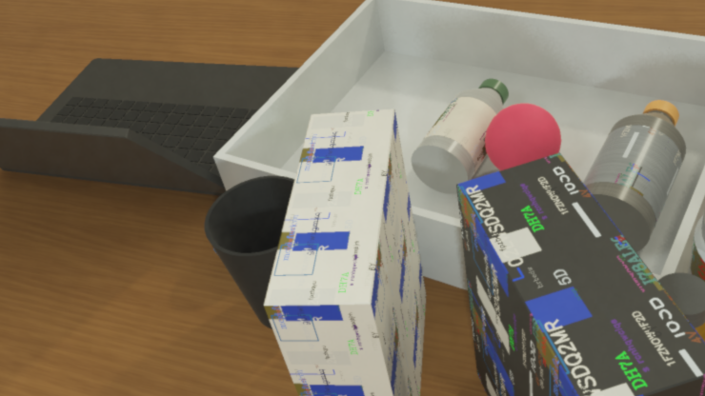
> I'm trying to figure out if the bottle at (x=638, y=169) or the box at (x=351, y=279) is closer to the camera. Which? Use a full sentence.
Weighing the bottle at (x=638, y=169) against the box at (x=351, y=279) for camera distance, the nearer is the box.
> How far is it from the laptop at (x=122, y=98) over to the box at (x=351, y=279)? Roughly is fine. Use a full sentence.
The laptop at (x=122, y=98) and the box at (x=351, y=279) are 608 mm apart.
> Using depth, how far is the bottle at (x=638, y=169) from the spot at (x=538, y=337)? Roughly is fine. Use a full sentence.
The distance from the bottle at (x=638, y=169) to the spot at (x=538, y=337) is 293 mm.
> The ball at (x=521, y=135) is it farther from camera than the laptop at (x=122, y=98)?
no
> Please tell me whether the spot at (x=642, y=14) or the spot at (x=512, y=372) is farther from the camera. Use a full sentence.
Between the spot at (x=642, y=14) and the spot at (x=512, y=372), the greater distance from the camera belongs to the spot at (x=642, y=14).
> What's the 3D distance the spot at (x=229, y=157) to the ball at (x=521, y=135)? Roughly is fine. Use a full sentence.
Measured point to point, the spot at (x=229, y=157) and the ball at (x=521, y=135) are 260 mm apart.
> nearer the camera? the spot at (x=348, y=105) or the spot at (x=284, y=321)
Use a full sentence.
Comparing how far the spot at (x=348, y=105) and the spot at (x=284, y=321) are from the camera, the nearer is the spot at (x=284, y=321).
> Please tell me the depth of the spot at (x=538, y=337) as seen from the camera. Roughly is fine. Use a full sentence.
In this image, the depth of the spot at (x=538, y=337) is roughly 385 mm.
